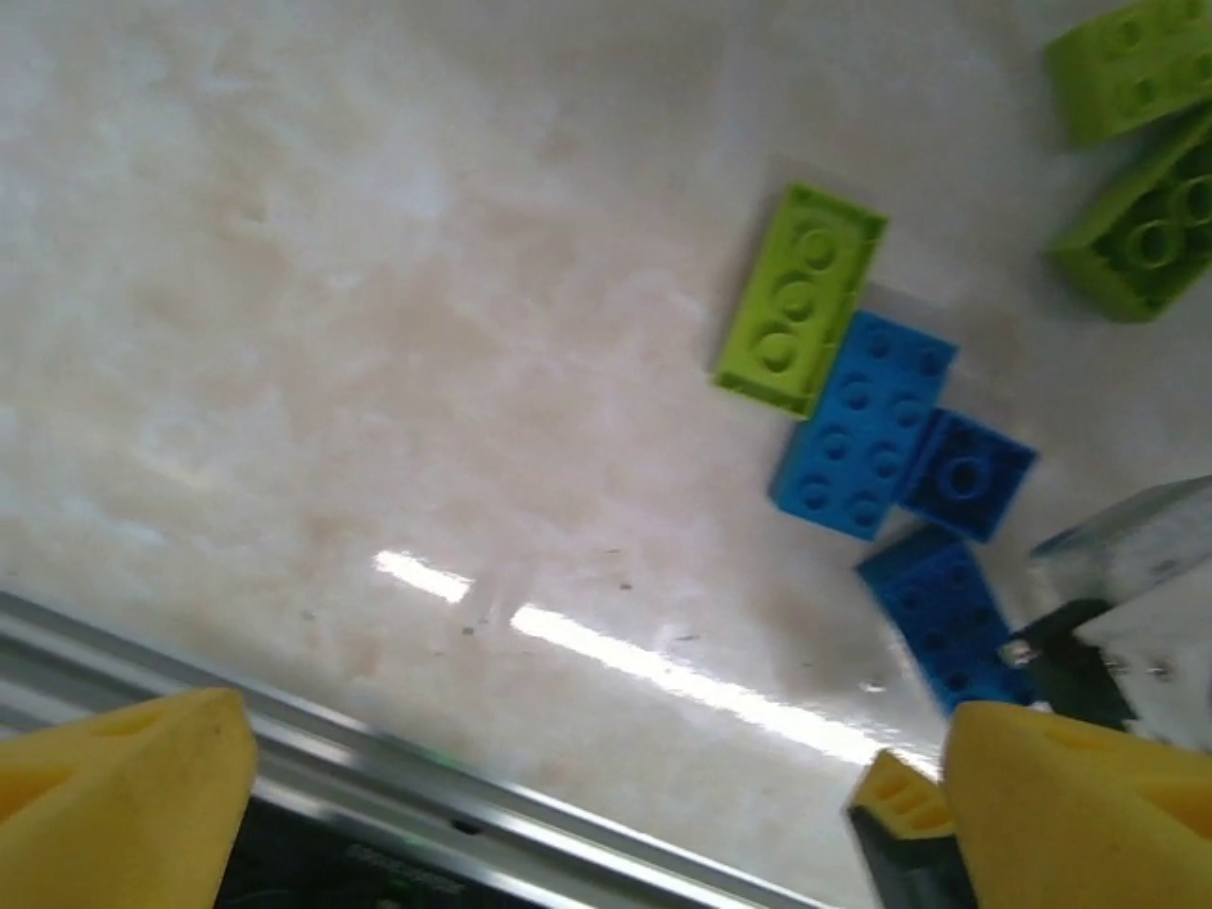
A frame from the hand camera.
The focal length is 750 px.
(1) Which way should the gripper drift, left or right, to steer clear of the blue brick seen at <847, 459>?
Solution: Left.
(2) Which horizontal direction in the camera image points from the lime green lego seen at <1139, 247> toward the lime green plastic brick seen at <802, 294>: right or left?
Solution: Left.
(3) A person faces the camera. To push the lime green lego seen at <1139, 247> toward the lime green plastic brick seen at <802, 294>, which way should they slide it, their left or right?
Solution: Right.
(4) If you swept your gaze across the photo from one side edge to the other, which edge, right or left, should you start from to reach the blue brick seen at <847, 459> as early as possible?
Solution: Right.
